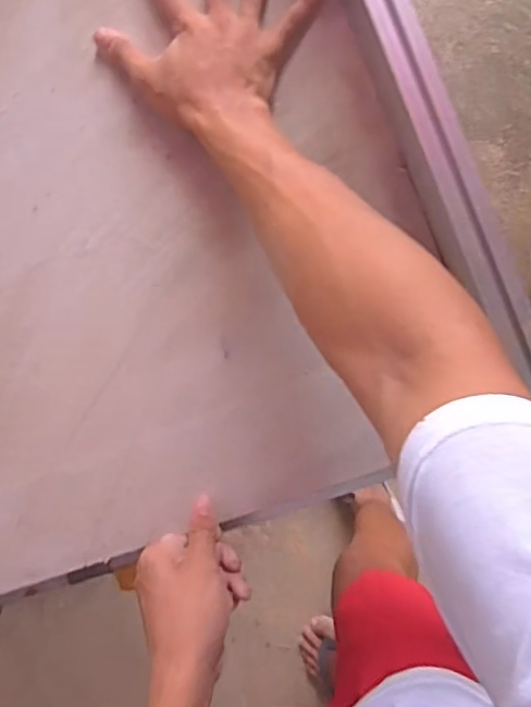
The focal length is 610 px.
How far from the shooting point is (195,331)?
0.52 m

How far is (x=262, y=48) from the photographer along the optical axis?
0.47m

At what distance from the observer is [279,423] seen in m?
0.53

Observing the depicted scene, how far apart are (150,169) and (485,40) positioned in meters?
1.14

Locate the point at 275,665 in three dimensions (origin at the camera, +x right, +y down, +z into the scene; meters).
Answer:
(0.010, 0.632, 1.396)

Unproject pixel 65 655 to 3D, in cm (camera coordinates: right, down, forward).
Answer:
(-46.5, 66.8, 147.2)

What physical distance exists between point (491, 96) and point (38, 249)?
119.1cm

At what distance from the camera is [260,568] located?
1.42m

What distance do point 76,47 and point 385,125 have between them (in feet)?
0.91

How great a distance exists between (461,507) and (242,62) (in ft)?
1.22

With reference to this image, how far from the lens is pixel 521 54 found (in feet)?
4.33

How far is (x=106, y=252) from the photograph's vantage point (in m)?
0.52

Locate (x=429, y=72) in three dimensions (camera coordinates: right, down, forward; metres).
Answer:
(0.118, -0.208, 0.431)

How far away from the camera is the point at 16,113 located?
0.50 meters

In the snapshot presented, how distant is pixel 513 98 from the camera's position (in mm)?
1338

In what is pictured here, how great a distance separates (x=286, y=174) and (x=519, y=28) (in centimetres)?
121.7

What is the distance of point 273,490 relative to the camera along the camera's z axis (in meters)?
0.53

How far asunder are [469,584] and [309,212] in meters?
0.22
